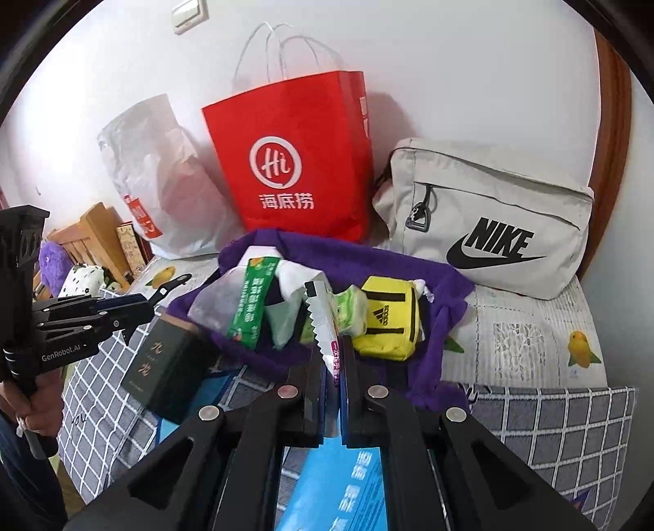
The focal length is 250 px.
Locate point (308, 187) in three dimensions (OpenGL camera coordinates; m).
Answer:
(-0.034, 0.130, -0.345)

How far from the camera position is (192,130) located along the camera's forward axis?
0.425 meters

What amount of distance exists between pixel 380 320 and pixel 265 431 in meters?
0.230

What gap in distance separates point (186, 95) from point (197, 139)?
0.113 m

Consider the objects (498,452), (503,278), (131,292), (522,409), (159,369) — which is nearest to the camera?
(498,452)

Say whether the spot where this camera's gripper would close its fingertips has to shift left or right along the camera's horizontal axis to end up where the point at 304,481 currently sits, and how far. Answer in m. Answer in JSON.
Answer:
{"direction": "left", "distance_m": 0.022}

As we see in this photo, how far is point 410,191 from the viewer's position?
31.8cm

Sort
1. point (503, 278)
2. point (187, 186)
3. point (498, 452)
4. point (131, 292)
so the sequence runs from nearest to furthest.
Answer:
point (498, 452), point (503, 278), point (187, 186), point (131, 292)

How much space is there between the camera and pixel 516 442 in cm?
15.9

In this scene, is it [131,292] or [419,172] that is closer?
[419,172]

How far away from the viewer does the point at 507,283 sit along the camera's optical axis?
0.288 meters

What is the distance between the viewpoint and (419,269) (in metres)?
0.320

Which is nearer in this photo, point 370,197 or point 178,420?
point 178,420

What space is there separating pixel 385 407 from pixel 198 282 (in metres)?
0.428

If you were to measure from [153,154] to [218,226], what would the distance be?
0.189 metres

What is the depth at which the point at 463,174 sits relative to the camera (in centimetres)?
26.8

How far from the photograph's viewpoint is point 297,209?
0.381m

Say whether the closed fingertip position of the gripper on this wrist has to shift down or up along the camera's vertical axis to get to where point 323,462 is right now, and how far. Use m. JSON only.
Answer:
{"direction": "down", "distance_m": 0.102}

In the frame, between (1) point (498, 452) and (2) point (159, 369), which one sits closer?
(1) point (498, 452)

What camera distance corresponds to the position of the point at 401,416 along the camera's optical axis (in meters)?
0.061

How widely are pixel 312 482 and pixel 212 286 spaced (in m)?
0.269

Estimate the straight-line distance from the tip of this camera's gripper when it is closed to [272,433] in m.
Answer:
0.076

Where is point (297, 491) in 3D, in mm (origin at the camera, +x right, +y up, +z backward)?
(-26, -160, -137)

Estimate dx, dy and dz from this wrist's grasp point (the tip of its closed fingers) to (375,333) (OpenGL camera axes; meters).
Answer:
(0.045, -0.022, -0.129)

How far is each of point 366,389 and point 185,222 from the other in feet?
1.411

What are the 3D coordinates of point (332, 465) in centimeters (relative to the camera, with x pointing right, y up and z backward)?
(0.0, -13.9, -14.9)

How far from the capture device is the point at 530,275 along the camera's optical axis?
0.266 meters
